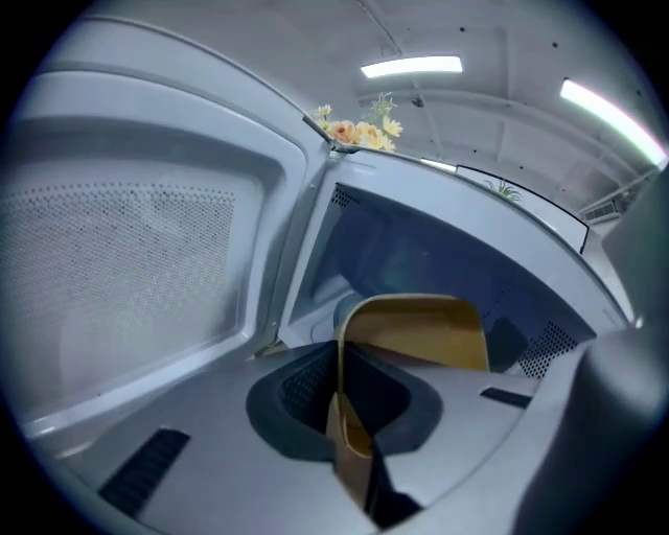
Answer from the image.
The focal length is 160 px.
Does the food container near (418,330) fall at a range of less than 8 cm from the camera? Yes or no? No.
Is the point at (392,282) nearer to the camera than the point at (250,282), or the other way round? It's the point at (250,282).
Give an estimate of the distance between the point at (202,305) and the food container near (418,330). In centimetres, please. I get 19 cm.
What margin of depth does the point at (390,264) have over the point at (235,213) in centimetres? The point at (390,264) is 28 cm farther back.
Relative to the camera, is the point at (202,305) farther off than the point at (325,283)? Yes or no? No.
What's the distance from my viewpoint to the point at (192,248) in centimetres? It's about 7 cm away.
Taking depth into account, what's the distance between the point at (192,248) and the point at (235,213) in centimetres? Roughly 3 cm.
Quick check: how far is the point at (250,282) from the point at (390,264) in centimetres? About 32 cm.
